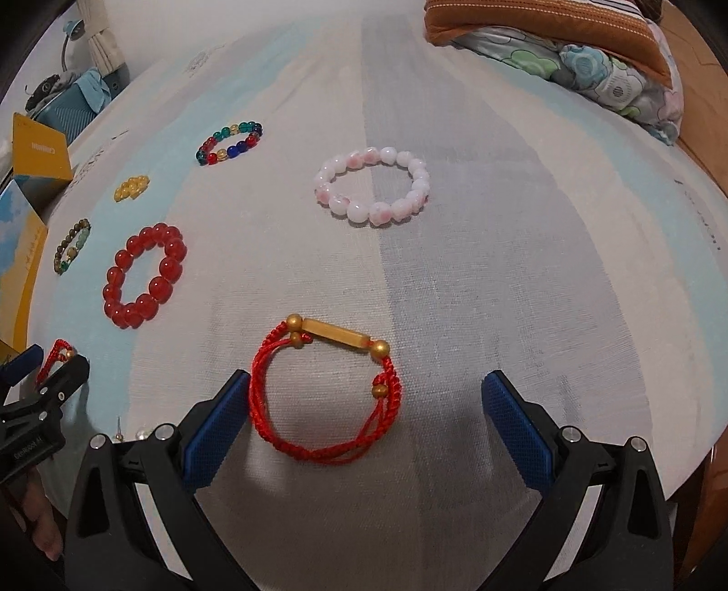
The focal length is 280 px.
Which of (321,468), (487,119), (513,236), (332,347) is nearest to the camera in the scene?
(321,468)

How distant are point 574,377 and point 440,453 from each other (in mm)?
75

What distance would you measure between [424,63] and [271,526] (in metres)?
0.60

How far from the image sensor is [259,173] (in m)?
0.18

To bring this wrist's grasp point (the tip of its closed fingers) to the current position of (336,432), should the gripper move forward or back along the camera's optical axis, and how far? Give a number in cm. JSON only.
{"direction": "back", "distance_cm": 3.0}

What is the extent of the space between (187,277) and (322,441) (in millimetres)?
115

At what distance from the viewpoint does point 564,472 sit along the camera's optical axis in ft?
0.15

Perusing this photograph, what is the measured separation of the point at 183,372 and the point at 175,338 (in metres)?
0.02

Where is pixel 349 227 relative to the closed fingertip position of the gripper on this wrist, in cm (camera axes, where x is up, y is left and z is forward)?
(7.3, 1.3, 1.8)

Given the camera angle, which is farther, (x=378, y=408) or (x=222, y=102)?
(x=222, y=102)

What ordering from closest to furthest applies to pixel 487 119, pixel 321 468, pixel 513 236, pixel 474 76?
pixel 321 468 < pixel 513 236 < pixel 487 119 < pixel 474 76

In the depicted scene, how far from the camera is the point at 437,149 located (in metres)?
0.19

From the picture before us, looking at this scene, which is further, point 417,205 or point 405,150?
point 405,150

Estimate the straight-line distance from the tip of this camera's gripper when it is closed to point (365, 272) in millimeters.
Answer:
48

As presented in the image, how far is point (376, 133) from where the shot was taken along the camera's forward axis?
0.20m

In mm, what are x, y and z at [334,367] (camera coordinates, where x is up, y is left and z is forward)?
(-29, 15, 112)

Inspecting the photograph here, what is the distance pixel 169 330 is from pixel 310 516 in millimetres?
113

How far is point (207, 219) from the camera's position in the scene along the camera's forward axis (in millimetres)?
155

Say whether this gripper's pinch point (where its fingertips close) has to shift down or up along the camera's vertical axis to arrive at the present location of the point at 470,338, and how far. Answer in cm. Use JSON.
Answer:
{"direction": "up", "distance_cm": 1.8}

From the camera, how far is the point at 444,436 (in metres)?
0.10

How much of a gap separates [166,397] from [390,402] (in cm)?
10.7

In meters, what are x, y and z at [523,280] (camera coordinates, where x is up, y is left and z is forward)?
(0.008, -0.079, 0.131)

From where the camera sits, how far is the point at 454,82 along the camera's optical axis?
30.1 cm

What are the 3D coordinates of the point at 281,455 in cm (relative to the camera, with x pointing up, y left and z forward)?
(-6.3, 3.5, 9.4)

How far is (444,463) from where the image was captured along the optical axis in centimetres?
9.2

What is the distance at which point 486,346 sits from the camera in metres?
0.12

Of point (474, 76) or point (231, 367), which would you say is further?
point (474, 76)
